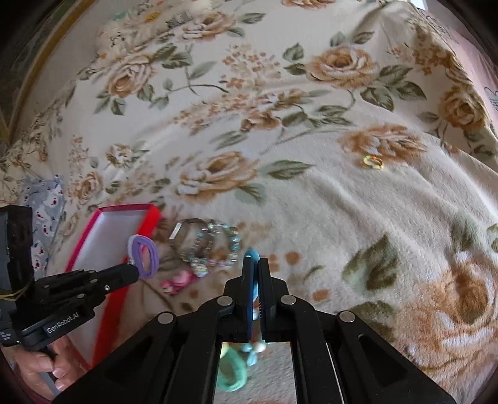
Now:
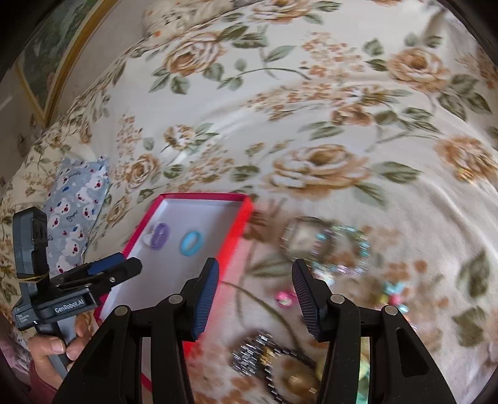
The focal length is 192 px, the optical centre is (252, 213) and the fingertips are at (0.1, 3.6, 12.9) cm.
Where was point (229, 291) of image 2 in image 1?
[138, 285]
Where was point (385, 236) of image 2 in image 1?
[257, 230]
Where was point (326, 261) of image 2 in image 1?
[204, 255]
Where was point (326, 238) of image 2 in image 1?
[204, 236]
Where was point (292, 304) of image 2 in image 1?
[176, 292]
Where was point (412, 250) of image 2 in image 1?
[284, 242]
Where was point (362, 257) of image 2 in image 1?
[233, 251]
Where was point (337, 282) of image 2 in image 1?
[210, 273]
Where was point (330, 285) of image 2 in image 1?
[202, 276]
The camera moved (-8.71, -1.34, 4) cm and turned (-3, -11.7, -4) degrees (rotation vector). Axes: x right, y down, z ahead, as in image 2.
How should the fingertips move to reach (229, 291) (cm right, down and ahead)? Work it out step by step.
Same point in image 1: (138, 285)
Lens distortion: too large to triangulate
Depth ≈ 20.0 cm
Right of the camera ≈ -2.6 cm
Down from the camera ≈ 8.7 cm
From the fingertips = (right, down, depth) - fingertips = (-2.6, 8.7, 20.0) - (0.1, 3.6, 12.9) = (-2.7, 5.1, 7.1) cm
Would closing now pinch that exact spot? no
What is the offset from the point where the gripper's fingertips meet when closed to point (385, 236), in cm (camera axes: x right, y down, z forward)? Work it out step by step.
Same point in image 1: (257, 230)
Lens distortion: too large to triangulate
Depth ≈ 15.6 cm
Right of the camera ≈ 13.2 cm
Down from the camera ≈ 2.3 cm
From the fingertips = (right, down, depth) - fingertips = (13.2, 2.3, 15.6) - (0.1, 3.6, 12.9) = (13.1, -1.3, 2.7) cm
Would closing now pinch that exact spot? no
